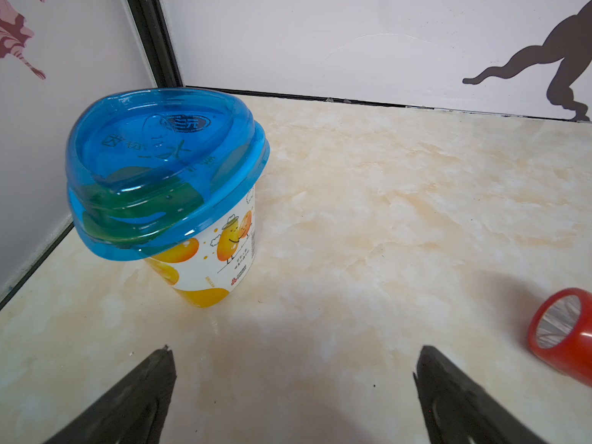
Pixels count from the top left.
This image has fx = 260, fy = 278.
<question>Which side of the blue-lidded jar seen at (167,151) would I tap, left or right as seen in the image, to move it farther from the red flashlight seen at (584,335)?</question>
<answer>Right.</answer>
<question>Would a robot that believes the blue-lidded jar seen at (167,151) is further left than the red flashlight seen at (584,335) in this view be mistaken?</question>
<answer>No.</answer>
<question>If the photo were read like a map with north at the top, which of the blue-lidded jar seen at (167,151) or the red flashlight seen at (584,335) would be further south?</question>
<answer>The red flashlight.</answer>
